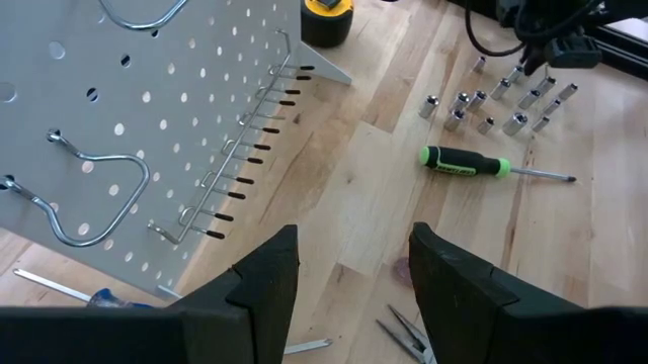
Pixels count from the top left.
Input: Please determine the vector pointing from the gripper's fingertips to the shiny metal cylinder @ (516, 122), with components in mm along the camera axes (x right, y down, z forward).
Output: (240, -101, 318)
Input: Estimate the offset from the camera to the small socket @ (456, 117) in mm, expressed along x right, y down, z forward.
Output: (174, -90, 439)
